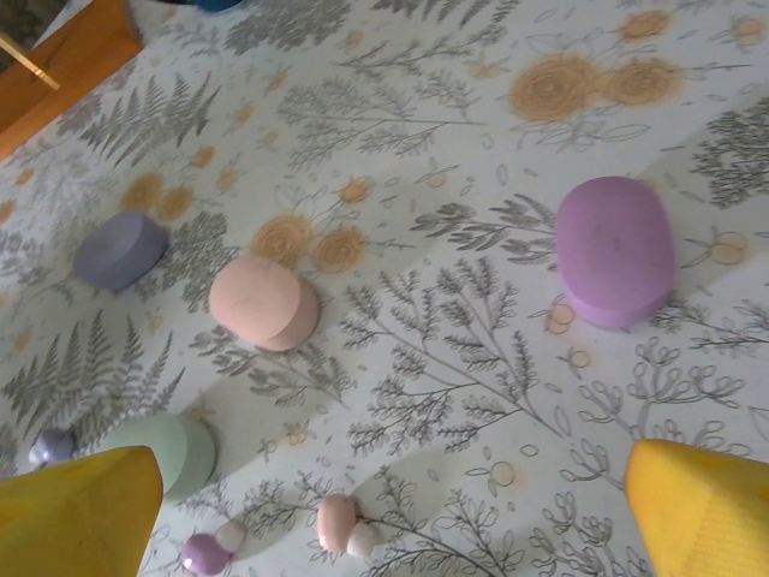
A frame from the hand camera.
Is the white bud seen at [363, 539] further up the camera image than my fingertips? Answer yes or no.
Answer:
No.
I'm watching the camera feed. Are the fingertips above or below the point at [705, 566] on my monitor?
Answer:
Above.
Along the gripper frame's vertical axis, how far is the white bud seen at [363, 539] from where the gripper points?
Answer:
Down: 9.4 centimeters.
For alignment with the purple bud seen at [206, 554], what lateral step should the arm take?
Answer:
Left: 7.9 centimeters.
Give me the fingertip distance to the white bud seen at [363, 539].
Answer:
10.9 centimeters.
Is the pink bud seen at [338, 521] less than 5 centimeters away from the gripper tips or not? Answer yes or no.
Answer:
No.
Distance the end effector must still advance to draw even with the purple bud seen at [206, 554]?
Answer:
6.3 centimeters.
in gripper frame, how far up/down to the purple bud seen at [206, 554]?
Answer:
Down: 11.6 centimeters.
